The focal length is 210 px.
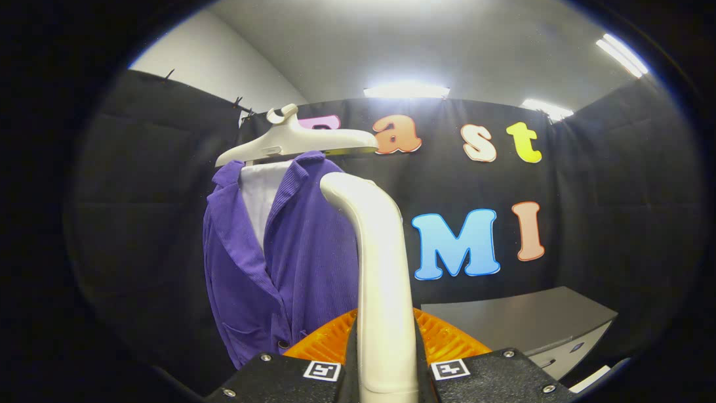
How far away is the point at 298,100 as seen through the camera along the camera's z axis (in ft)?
10.819

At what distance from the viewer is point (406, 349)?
0.078m

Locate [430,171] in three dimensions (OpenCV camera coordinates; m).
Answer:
(0.308, -0.152, 0.881)

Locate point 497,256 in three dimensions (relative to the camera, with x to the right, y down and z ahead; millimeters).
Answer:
(572, 257, 723)

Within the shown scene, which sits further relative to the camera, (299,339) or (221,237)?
(221,237)

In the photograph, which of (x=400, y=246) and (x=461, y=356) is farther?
(x=400, y=246)

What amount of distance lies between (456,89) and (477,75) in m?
0.518

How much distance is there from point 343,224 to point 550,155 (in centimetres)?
117.0

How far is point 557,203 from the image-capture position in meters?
0.710

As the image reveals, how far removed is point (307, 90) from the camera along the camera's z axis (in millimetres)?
3261

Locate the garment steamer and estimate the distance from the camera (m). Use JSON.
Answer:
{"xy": [379, 281], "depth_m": 0.114}

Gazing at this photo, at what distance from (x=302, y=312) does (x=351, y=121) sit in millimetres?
953

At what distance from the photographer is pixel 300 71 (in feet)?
8.881

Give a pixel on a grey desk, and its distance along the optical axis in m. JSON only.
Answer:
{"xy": [523, 323], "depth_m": 0.315}

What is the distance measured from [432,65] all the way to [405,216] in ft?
9.210

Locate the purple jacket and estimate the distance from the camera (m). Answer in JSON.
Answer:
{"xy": [299, 254], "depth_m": 0.321}

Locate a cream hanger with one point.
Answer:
(294,141)

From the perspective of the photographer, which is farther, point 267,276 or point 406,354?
point 267,276

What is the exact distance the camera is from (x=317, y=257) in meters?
0.328

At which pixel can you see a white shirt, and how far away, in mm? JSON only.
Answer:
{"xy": [261, 197], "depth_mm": 385}

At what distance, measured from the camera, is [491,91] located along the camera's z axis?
97.83 inches

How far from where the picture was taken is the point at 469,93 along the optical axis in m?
2.723
